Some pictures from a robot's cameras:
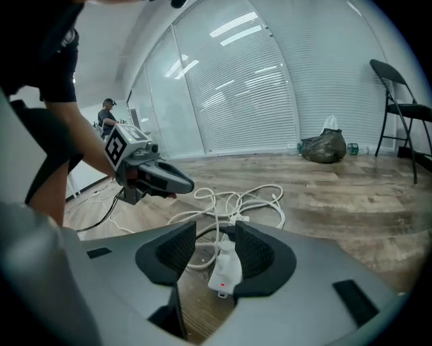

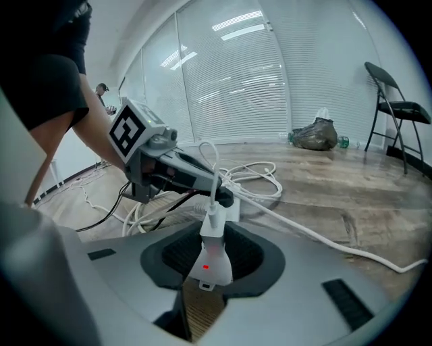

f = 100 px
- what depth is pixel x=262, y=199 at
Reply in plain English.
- Estimated at 8.6 inches.
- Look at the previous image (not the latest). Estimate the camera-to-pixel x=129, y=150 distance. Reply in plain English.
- Looks like 5.9 inches.
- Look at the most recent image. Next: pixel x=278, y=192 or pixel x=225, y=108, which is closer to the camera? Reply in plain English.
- The nearer one is pixel x=278, y=192.
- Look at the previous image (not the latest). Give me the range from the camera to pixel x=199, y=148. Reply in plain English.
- 58.4 inches, roughly.
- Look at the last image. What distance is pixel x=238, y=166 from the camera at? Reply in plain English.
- The camera is 17.0 inches from pixel x=238, y=166.
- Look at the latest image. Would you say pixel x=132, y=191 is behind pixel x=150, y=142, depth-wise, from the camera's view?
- Yes.
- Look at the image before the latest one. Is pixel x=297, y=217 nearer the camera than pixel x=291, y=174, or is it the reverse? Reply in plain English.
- The closer one is pixel x=297, y=217.
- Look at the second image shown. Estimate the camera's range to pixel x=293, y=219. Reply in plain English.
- 5.9 inches from the camera.
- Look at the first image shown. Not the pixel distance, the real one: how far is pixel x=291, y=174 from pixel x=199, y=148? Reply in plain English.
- Looks like 49.5 inches.
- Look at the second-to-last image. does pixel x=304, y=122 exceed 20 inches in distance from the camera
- Yes.
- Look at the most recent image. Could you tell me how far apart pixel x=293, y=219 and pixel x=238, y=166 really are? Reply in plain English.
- About 12.1 inches apart.
